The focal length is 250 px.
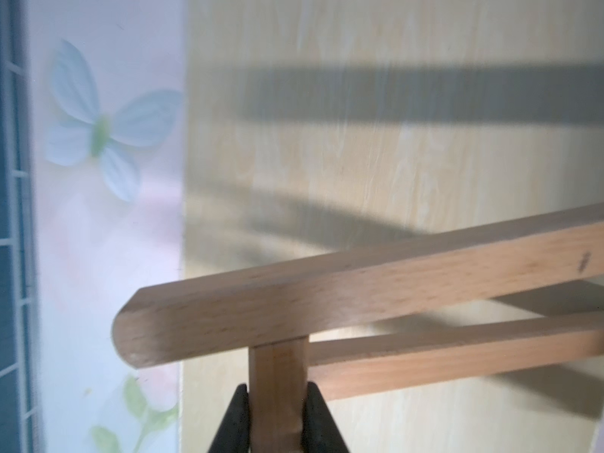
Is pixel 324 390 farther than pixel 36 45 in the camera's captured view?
No

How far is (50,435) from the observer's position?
0.679 feet

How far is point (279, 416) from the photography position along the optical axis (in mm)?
74

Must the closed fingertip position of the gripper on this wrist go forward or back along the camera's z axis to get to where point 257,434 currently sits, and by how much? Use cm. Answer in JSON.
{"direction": "back", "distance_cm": 1.8}

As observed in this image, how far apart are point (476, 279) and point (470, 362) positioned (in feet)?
0.241

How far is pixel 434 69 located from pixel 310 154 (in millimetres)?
91

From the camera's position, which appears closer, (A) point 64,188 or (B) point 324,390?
(B) point 324,390

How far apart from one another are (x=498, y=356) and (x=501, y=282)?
76mm

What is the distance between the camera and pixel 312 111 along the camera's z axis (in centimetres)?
18.1

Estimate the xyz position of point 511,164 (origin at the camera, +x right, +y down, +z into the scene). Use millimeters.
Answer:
(132, -36, 179)

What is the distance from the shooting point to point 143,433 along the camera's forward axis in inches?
7.92

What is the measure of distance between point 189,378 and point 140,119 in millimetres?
197

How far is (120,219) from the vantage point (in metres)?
0.191

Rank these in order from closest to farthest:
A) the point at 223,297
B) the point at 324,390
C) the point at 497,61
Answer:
the point at 223,297 → the point at 324,390 → the point at 497,61

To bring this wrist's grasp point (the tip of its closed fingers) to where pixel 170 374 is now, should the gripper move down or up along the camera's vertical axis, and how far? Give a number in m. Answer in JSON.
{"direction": "down", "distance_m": 0.061}

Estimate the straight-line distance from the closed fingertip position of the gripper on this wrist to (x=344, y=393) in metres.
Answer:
0.036

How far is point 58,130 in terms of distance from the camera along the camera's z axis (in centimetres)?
18.9

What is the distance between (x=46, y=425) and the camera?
8.18 inches

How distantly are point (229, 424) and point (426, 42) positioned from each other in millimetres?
218

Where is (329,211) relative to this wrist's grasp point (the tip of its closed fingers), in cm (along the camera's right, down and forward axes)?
(2.8, -6.5, 9.2)

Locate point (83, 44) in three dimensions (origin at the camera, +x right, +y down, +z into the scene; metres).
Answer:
(-0.166, -0.130, 0.185)

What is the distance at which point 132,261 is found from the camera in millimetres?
193

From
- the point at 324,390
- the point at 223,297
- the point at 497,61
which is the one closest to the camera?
the point at 223,297

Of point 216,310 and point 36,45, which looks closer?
point 216,310

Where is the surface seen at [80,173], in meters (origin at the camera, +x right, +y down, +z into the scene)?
(-0.180, -0.040, 0.190)

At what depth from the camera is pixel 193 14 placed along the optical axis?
180 mm

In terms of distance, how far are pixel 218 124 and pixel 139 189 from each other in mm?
79
